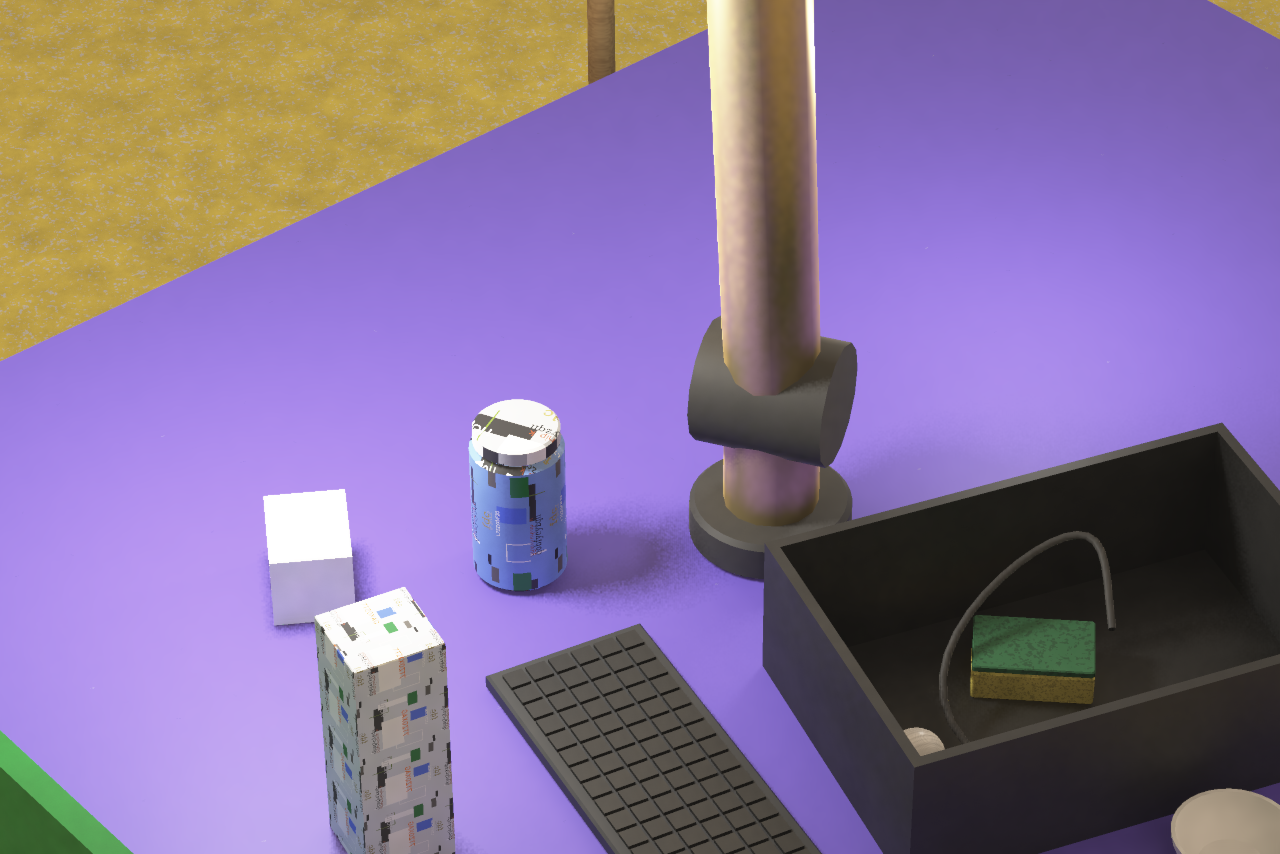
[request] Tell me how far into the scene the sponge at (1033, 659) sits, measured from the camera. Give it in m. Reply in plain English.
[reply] Around 2.90 m.
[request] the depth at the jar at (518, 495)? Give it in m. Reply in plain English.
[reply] Roughly 2.95 m from the viewpoint.
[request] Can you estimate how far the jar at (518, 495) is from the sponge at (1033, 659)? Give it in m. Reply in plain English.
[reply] Best guess: 0.41 m.
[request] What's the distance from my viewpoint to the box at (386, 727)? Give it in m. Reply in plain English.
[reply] The box at (386, 727) sits about 2.69 m away.
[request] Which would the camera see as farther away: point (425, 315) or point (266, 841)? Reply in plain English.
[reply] Point (425, 315) is the farther one.
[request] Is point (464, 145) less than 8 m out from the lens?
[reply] yes
